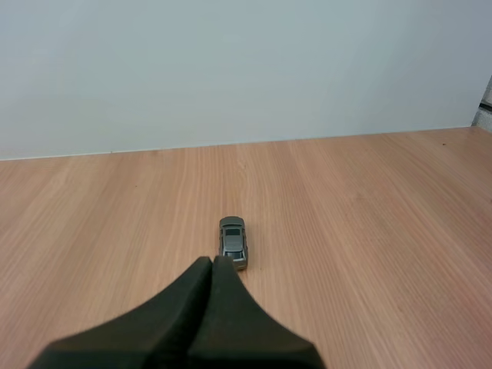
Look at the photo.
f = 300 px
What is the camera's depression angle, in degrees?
34°

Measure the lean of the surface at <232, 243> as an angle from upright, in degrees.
87°

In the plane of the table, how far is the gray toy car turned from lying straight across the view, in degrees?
84°

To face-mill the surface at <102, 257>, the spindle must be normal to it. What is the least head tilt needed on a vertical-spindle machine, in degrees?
0°

